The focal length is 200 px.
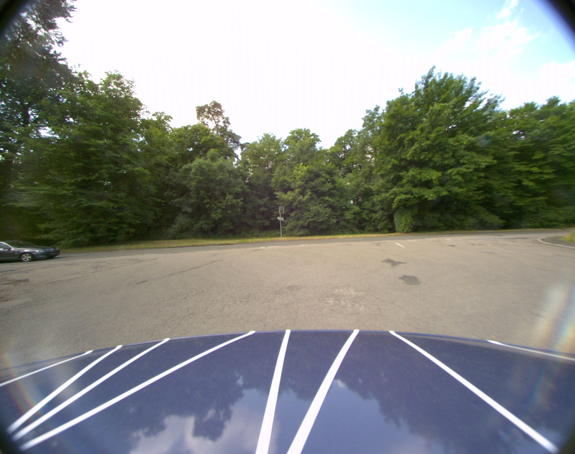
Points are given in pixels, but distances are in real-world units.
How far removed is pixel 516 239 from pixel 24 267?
114 feet

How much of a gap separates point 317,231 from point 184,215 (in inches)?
787

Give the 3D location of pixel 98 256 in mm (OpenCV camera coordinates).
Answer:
(-14473, 2037, 15338)

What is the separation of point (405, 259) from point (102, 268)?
48.2 ft

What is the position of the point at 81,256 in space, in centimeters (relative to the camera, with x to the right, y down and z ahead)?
(-1592, 208, 1551)

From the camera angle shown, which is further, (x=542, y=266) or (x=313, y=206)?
(x=313, y=206)

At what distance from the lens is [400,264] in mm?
7735

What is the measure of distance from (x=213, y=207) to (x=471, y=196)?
34636 millimetres

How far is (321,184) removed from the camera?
28.0m

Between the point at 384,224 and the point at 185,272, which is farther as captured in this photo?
the point at 384,224

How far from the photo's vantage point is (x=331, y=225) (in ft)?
95.8

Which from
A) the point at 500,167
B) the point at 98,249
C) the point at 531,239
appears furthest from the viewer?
the point at 500,167

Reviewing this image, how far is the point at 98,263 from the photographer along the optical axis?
38.5 ft

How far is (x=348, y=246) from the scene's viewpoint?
15.0 m

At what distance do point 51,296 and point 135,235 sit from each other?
26.3m

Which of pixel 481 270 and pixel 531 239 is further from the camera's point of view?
pixel 531 239

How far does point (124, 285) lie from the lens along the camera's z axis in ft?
22.6

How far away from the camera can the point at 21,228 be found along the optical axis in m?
20.6

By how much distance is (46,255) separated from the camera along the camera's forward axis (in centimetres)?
1351

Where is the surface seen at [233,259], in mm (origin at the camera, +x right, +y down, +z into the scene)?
(-2999, 1620, 10929)

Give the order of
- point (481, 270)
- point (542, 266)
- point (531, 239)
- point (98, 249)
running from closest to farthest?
point (481, 270), point (542, 266), point (531, 239), point (98, 249)

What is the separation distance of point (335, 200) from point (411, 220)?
995 centimetres

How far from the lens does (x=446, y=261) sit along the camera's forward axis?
312 inches
